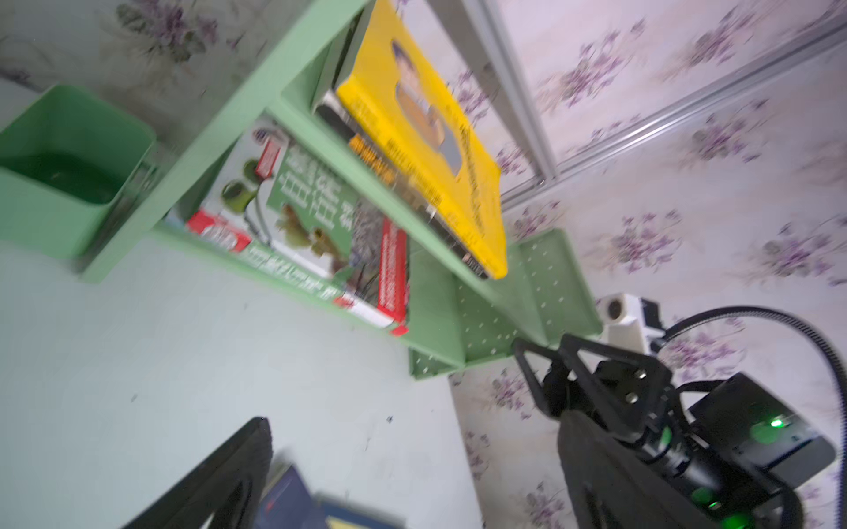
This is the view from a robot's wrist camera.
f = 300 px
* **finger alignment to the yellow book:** Left 1 inch; up 4 inches.
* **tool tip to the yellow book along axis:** 6 inches.
